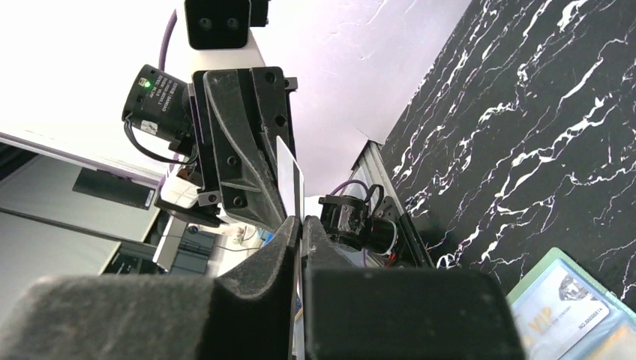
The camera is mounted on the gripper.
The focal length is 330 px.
The point at (259,40) to the point at (562,58), how far?
(A) 99.4 cm
(B) 28.1 cm
(C) 52.9 cm
Answer: (C)
The point at (474,174) to the point at (328,205), how far?
(A) 22.6 cm
(B) 47.3 cm
(C) 99.2 cm
Answer: (A)
The point at (263,137) to the point at (68,172), how far?
(A) 407.3 cm
(B) 56.1 cm
(C) 210.3 cm
(D) 108.6 cm
Answer: (A)
Depth reading at the point at (474,174)?
(A) 26.7 cm
(B) 45.9 cm
Answer: (B)
How far does the camera sit from the point at (407,229)?
(A) 55.9 cm
(B) 89.9 cm
Answer: (A)
Report the depth value at the point at (259,40).
(A) 67.6 cm
(B) 510.1 cm
(C) 132.6 cm
(D) 260.1 cm
Answer: (A)
which one closer to camera, the point at (562,58) or the point at (68,172)?
(A) the point at (68,172)
(B) the point at (562,58)
Answer: (B)
